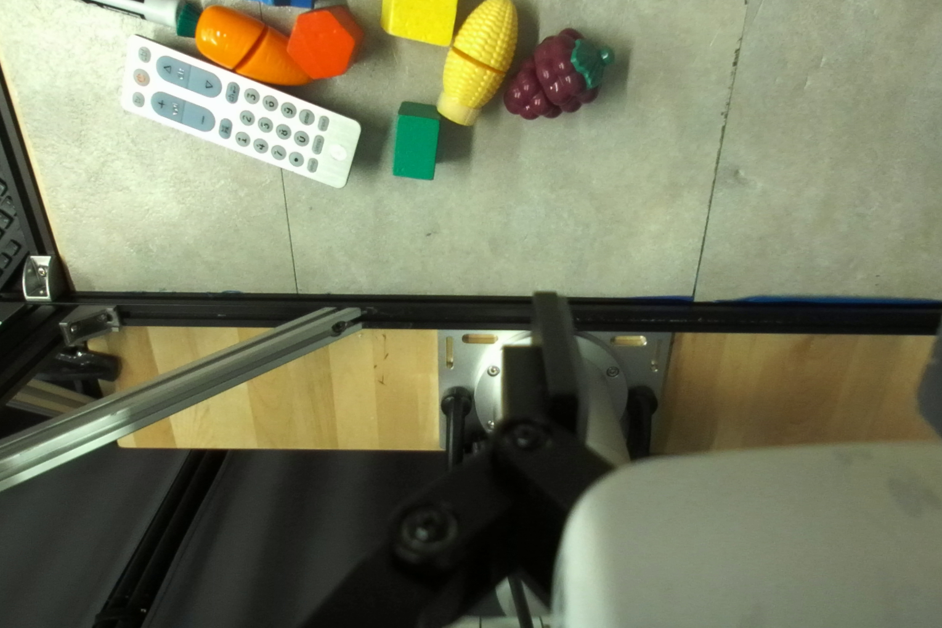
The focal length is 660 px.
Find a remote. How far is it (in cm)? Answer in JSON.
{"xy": [190, 95], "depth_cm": 41.7}
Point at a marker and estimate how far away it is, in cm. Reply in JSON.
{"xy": [150, 5], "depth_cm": 39.6}
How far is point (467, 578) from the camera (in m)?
0.099
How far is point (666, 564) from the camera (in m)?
0.069
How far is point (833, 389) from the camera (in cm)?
55.7
